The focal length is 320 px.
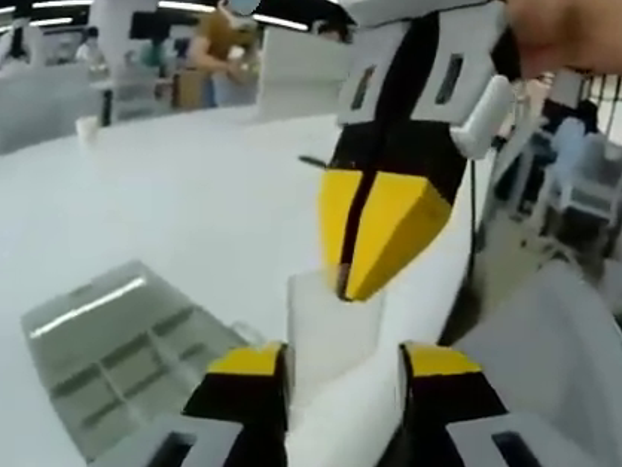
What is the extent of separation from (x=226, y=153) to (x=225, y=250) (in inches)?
17.20

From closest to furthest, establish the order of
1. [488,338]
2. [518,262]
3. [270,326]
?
[488,338] < [270,326] < [518,262]

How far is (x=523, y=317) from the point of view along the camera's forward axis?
20.0 cm

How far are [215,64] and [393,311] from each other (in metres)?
1.42

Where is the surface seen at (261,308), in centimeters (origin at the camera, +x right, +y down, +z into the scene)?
(-5.5, 8.2, 33.5)

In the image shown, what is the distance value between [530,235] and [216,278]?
114.64 inches

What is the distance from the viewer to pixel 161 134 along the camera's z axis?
88.7 cm

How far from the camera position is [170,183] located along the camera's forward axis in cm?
57.7

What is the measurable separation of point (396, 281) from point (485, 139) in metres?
0.33

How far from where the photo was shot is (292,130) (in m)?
1.10

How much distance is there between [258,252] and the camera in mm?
427

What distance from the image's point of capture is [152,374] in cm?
23.5

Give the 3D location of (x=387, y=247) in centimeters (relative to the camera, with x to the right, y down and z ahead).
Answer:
(2.5, 0.5, 10.1)

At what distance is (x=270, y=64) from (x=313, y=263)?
0.95 metres

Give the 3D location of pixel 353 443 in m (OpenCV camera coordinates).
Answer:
(0.029, 0.169, 0.210)

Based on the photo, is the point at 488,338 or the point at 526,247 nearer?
the point at 488,338

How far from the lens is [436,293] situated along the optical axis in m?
0.39

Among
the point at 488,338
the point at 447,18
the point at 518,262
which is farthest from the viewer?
the point at 518,262

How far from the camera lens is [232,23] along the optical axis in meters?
1.41

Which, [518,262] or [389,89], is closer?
[389,89]

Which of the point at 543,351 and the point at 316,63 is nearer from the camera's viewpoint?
the point at 543,351

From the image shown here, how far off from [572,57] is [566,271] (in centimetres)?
15.3

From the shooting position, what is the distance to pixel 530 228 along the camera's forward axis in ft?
8.02
